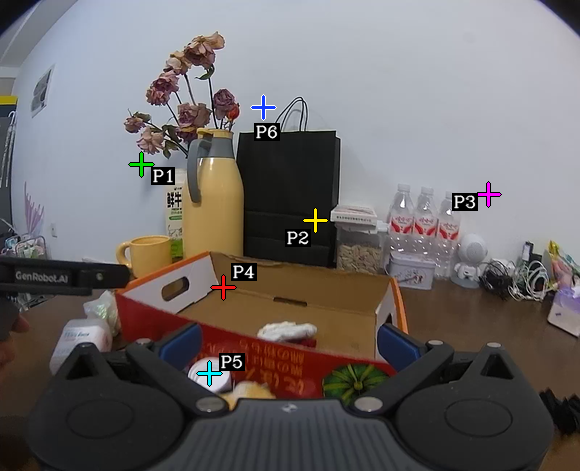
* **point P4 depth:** 49.3 centimeters
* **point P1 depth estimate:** 85.1 centimeters
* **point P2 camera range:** 60.4 centimeters
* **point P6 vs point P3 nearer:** Point P3
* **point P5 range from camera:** 23.1 centimeters
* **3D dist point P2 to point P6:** 38.2 centimeters
